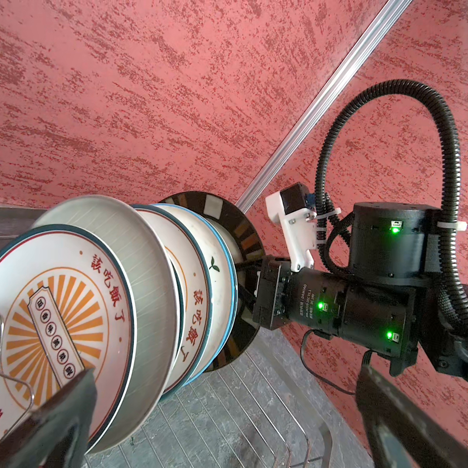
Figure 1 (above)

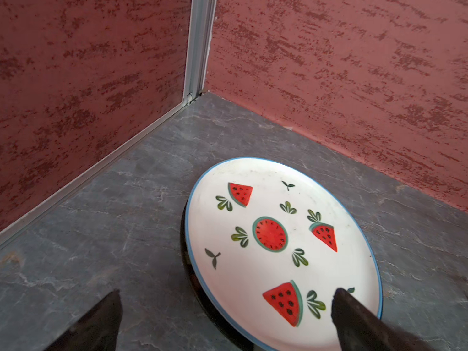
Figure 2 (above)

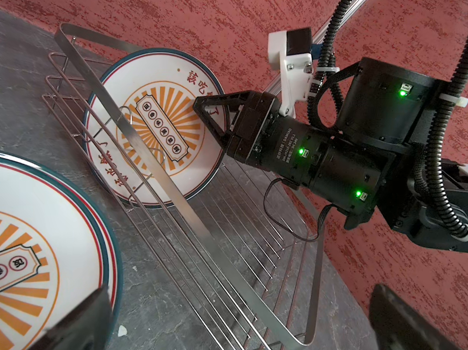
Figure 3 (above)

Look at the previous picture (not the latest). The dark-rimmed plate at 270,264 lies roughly 12 cm from the fingertips.
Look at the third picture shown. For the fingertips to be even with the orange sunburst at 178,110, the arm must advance 25 cm.
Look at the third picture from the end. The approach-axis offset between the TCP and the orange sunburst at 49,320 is 11 cm.
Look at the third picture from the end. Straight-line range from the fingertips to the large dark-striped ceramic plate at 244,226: 26 cm.
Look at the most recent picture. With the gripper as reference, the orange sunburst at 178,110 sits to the left.
